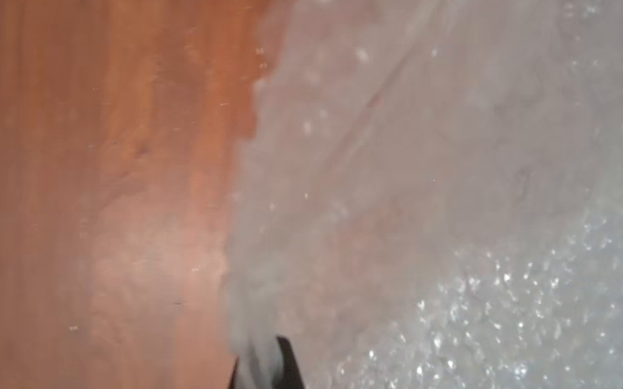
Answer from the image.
Seen from the camera, point [18, 308] lies at a depth of 29.2 cm.
Point [135, 156] appears at a camera distance of 26.2 cm.
The straight-line distance between point [82, 374] and point [71, 328] is 3.0 cm.
